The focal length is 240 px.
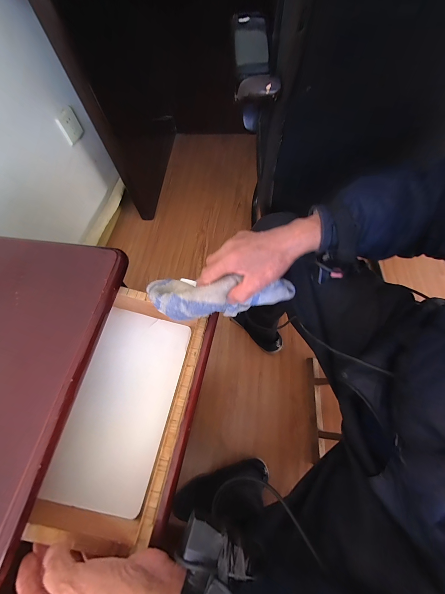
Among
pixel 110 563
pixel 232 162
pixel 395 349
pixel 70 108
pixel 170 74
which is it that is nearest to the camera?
pixel 110 563

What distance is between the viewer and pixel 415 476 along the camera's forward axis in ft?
0.68

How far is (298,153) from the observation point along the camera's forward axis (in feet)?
1.34

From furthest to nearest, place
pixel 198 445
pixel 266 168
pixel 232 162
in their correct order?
1. pixel 232 162
2. pixel 198 445
3. pixel 266 168

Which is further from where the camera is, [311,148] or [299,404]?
[299,404]

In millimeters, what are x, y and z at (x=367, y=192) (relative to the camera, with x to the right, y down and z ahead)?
(180, -130, 299)

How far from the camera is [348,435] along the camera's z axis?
385 mm

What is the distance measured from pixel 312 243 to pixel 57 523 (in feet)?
1.52

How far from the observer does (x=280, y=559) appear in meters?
0.25

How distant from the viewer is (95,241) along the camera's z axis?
1.02 meters

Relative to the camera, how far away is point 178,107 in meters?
1.21

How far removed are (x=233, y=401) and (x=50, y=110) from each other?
1.11 metres

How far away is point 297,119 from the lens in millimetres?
359

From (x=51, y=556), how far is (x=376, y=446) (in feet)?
1.32

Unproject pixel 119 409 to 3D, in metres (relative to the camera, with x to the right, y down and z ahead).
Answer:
(-0.184, 0.199, 0.427)

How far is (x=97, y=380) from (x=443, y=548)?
47.0 centimetres

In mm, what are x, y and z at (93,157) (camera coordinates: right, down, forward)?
(-524, -568, 980)

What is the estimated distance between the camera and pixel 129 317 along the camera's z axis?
465mm

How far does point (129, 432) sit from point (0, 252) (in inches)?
14.39

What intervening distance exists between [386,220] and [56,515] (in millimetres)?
552

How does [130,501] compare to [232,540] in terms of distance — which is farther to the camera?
[130,501]

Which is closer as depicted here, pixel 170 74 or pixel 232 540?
pixel 232 540

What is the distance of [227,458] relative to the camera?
72.3cm
